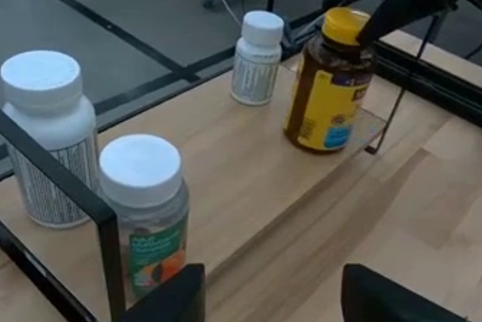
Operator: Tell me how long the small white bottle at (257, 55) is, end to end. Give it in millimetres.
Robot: I'd put the small white bottle at (257, 55) at 104 mm.
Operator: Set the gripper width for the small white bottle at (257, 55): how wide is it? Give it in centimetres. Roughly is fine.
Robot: I'd estimate 5 cm.
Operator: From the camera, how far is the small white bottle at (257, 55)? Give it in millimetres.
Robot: Roughly 499 mm from the viewpoint.
